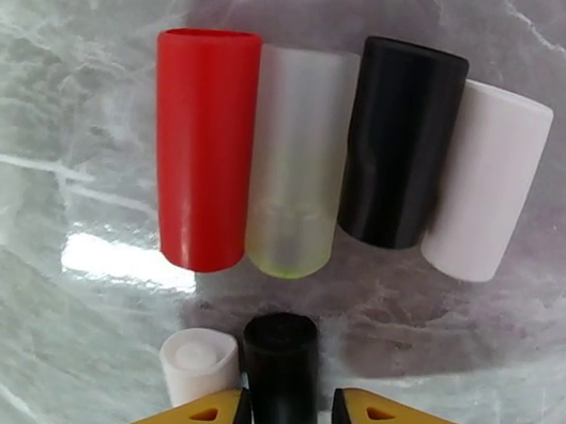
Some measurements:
> After img = np.fliplr(img), which side of the black cap at 409,83 is the white cap at 198,356 on, left or right?
right
> If you cut the picture in two and binned the half without the white cap at 198,356, which half, right or left, did you bin?
right
> Is the x-value of the red cap at 207,67 larger than that of the black cap at 409,83 in the image?
no
